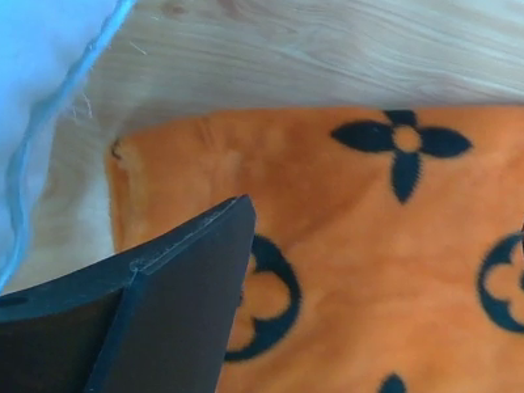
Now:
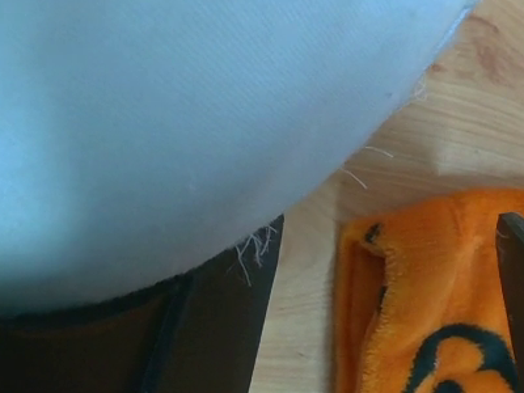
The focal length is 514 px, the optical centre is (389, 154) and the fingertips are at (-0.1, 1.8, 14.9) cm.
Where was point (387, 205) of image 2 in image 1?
[140, 131]
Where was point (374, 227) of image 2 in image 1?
[118, 149]
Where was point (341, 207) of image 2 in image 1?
[103, 138]
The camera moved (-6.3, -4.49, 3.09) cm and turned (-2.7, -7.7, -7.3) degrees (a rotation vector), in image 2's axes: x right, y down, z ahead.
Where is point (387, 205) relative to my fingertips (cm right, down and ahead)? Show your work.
In image 1: (140, 131)
Lens distortion: small
Corrected for the turn = (140, 131) rotated by (2.7, 7.7, 7.3) degrees = (226, 83)
Shift in x = 226 - 387 = -161 px
Pixels from centre = 226 - 389 = -163 px
Depth = (focal length * move right - pixels from centre * move ahead) / shift = (514 * (-6.3) - (-163) * 3.09) / (-161) = (-3238.2 - (-503.67)) / (-161) = -2734.53 / (-161) = 17.0 cm
Right of the camera = (x - centre x) * depth / focal length = (387 - 389) * 17.0 / 514 = -0.1 cm
Down from the camera = (y - centre y) * depth / focal length = (205 - 154) * 17.0 / 514 = 1.7 cm
Offset = (right, down, depth) - fingertips = (-0.1, 1.7, 17.0) - (-0.1, 1.8, 14.9) = (0.0, -0.1, 2.1) cm
Would the fingertips close on that exact spot? maybe
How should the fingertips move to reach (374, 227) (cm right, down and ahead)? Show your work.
In image 1: (118, 149)
Lens distortion: small
Corrected for the turn = (118, 149) rotated by (2.7, 7.7, 7.3) degrees = (204, 97)
Shift in x = 204 - 374 = -170 px
Pixels from centre = 204 - 389 = -185 px
Depth = (focal length * move right - pixels from centre * move ahead) / shift = (514 * (-6.3) - (-185) * 3.09) / (-170) = (-3238.2 - (-571.65)) / (-170) = -2666.55 / (-170) = 15.7 cm
Right of the camera = (x - centre x) * depth / focal length = (374 - 389) * 15.7 / 514 = -0.5 cm
Down from the camera = (y - centre y) * depth / focal length = (227 - 154) * 15.7 / 514 = 2.2 cm
Offset = (right, down, depth) - fingertips = (-0.5, 2.2, 15.7) - (-0.1, 1.8, 14.9) = (-0.4, 0.4, 0.8) cm
Would the fingertips close on that exact spot? yes
